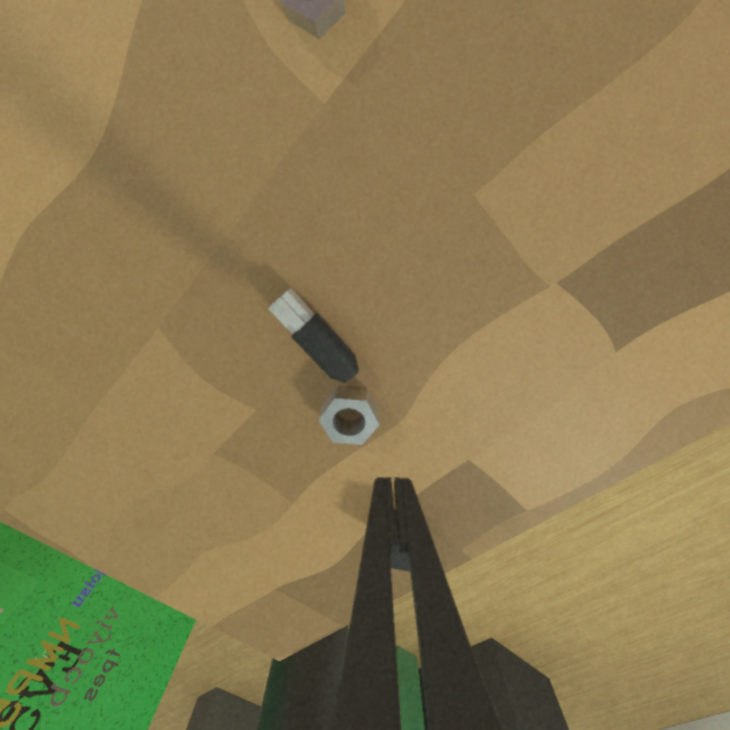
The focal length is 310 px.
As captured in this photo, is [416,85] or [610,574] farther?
[610,574]

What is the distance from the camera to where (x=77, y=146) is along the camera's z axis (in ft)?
0.387

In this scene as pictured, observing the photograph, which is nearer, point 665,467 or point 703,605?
point 665,467

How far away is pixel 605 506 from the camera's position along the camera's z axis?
3.343 ft

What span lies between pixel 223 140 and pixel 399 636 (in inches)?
70.83

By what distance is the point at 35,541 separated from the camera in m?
0.396

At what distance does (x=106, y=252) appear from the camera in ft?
0.439

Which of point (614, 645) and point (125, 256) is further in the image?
point (614, 645)

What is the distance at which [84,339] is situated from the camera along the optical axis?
151 millimetres

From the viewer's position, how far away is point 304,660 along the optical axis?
1.132ft

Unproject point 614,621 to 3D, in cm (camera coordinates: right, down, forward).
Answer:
(103.0, 105.7, 128.8)

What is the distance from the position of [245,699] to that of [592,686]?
175.5cm

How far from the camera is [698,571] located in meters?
1.147

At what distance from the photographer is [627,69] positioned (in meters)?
0.106

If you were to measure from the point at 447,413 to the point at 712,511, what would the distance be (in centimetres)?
145.8

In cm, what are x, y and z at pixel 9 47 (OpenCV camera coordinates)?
(-12.1, -10.8, 10.6)

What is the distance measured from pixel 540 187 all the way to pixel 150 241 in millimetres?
159
